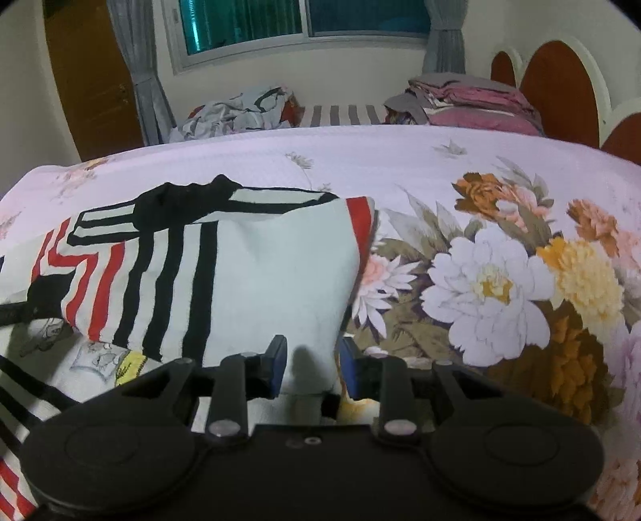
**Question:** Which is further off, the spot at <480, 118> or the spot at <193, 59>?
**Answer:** The spot at <193, 59>.

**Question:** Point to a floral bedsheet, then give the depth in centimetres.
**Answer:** <500, 192>, 31 centimetres

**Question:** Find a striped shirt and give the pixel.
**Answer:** <256, 273>

